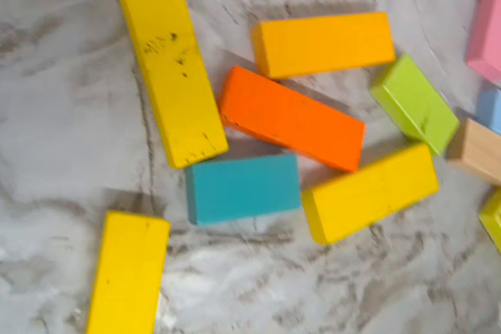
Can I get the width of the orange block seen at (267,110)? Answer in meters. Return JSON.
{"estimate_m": 0.030}

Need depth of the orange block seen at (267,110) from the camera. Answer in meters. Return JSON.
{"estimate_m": 0.237}

